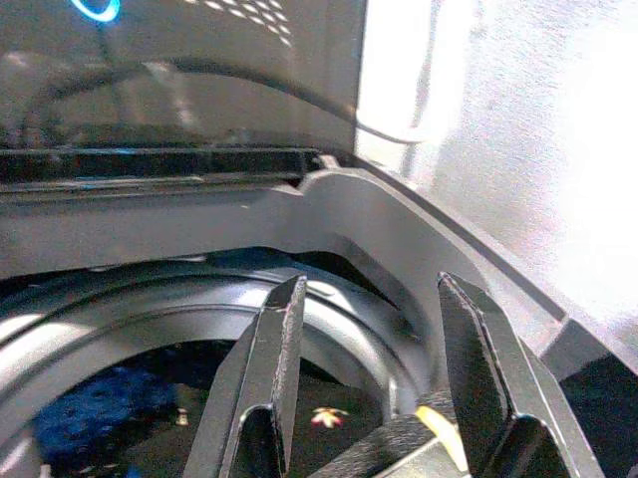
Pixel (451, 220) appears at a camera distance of 0.330 m.
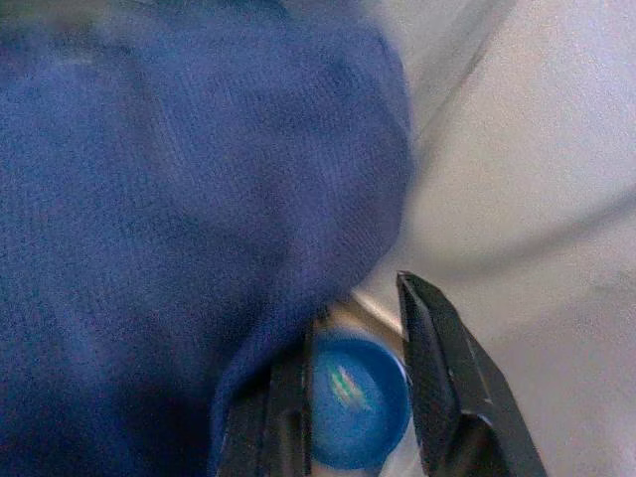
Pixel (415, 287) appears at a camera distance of 0.097 m.
